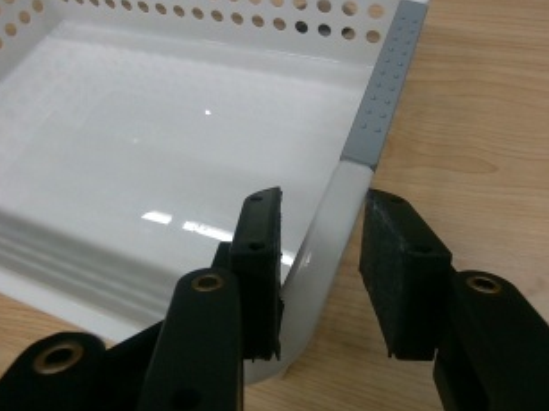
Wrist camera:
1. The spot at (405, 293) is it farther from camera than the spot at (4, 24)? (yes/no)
no
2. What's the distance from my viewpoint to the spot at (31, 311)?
approx. 19.2 cm
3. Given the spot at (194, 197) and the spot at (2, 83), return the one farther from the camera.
the spot at (2, 83)
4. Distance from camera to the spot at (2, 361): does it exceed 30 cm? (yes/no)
no
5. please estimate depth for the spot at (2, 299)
approx. 19.8 cm
